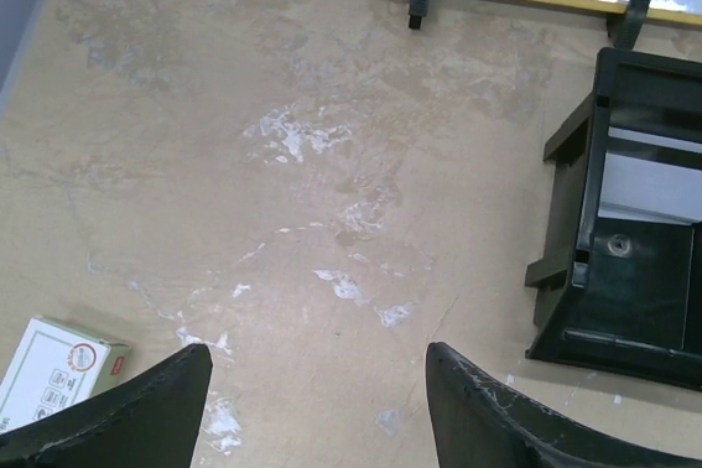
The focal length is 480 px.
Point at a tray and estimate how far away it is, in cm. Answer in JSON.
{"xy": [634, 230], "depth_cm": 32.9}
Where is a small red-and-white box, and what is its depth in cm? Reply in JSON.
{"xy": [52, 374], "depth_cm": 29.5}
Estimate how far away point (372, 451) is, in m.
0.32
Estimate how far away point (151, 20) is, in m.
0.37
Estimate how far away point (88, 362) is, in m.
0.30
